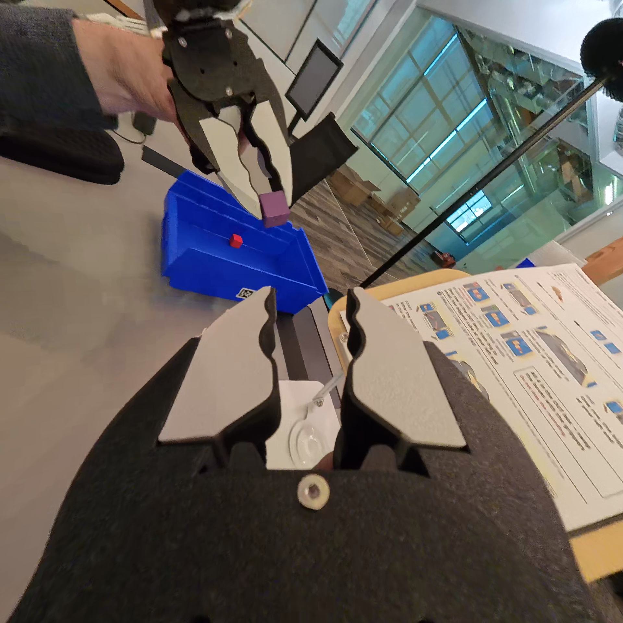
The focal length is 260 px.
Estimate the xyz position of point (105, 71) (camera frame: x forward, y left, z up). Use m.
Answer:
(0.232, 0.182, 0.213)

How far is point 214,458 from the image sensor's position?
6.2 cm

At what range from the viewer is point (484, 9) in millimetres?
2876

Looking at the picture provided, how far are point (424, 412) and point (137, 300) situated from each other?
0.42m

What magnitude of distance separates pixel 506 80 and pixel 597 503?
5.79m

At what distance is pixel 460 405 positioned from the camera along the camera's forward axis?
0.230 feet

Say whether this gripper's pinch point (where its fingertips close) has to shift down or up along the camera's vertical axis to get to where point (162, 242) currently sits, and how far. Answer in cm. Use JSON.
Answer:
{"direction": "up", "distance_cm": 11.0}

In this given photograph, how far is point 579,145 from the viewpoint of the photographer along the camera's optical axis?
10.065 ft

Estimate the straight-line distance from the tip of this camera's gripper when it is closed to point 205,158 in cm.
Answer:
18.4

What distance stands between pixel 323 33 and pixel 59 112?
211.53 inches

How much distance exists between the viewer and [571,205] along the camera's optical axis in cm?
382.5

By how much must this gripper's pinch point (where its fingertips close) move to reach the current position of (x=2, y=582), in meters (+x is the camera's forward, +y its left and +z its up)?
(0.046, 0.224, -0.206)

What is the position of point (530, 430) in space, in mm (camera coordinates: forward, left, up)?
(279, -233, -127)

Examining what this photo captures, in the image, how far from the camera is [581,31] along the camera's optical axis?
217.8cm

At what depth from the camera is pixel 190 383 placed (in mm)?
75

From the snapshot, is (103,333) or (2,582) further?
(103,333)

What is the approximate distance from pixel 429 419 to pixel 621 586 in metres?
4.59

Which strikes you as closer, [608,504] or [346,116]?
[608,504]

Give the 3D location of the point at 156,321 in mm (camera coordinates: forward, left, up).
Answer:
(381, 225, -14)

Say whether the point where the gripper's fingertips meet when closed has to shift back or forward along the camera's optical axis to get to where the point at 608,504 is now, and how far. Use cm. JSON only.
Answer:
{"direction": "forward", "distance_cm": 9.9}

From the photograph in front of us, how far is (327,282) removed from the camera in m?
2.40

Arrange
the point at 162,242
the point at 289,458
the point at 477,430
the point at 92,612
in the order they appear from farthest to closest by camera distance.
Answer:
the point at 162,242, the point at 289,458, the point at 477,430, the point at 92,612

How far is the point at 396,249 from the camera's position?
4.96 m

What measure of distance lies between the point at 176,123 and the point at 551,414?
1.605 ft

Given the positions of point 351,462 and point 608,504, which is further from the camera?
point 608,504

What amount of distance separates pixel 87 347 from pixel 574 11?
161.73 inches

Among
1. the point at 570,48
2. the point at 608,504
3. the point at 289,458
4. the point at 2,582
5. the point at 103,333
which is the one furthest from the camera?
the point at 570,48
